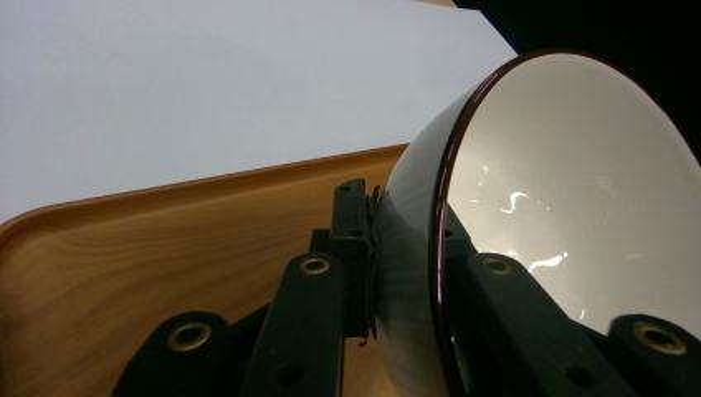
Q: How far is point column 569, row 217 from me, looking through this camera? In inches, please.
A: Approximately 6 in.
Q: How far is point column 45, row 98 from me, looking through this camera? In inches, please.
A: Approximately 8 in.
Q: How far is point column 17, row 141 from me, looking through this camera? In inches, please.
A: Approximately 7 in.
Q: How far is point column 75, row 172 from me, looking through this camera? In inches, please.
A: Approximately 7 in.
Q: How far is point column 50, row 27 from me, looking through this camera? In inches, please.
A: Approximately 9 in.
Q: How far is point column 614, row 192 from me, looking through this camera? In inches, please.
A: Approximately 6 in.
